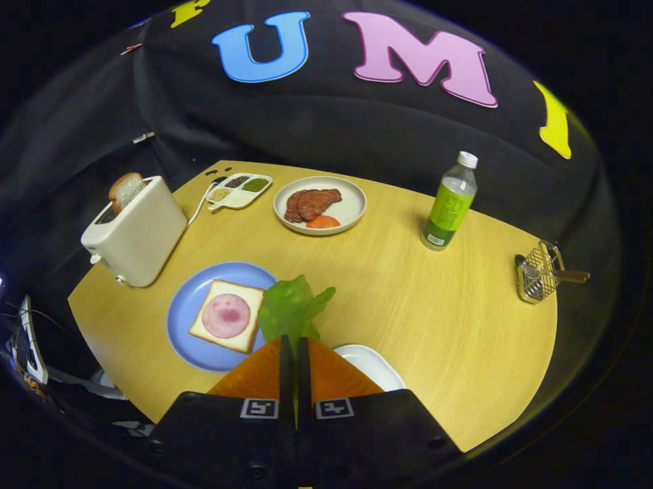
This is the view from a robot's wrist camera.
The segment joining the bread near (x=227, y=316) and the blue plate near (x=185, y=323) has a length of 8.2cm.
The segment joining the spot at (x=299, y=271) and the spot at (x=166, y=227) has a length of 29.6cm.
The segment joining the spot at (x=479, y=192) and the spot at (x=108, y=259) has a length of 87.5cm.
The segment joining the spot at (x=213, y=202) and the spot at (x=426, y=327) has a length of 55.6cm.
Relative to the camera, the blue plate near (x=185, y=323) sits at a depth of 27.5cm.
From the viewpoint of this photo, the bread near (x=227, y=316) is 27.8cm away.
